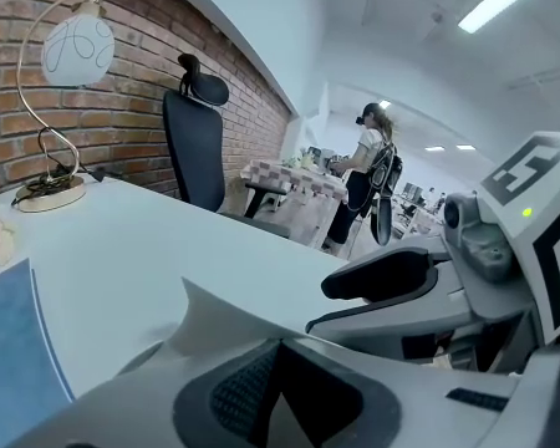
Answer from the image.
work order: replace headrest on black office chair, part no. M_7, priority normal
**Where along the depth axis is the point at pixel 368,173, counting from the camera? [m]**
1.40 m

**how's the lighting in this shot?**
bright, with white overhead lights

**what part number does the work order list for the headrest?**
the work order lists part no. M_7.

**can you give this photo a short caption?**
a robot gripper's view of a bright workspace

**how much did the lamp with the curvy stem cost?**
the photo doesn't show a price, so i can't tell what the lamp cost.

